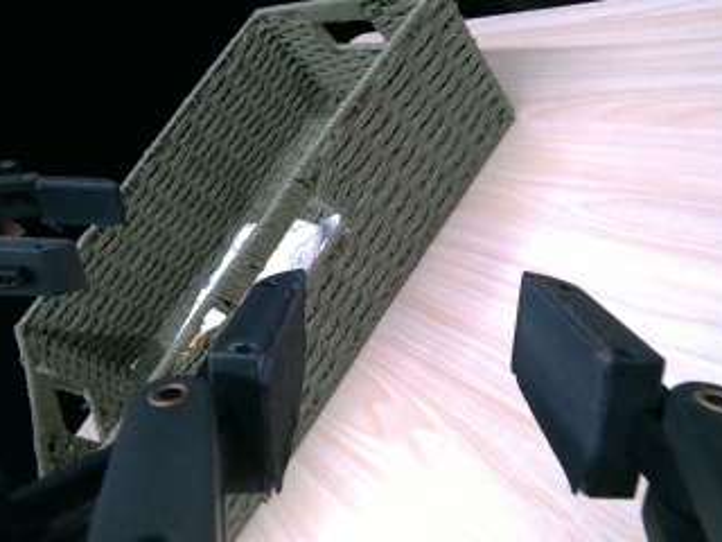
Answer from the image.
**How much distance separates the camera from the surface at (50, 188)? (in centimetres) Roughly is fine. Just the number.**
25

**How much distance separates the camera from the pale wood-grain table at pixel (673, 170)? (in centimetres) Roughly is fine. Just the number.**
27

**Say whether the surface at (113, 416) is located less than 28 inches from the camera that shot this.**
yes

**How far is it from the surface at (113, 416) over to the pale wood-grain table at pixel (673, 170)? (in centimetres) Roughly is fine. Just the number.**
44

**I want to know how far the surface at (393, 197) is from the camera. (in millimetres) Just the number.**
326

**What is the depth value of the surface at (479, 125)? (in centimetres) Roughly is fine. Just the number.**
35

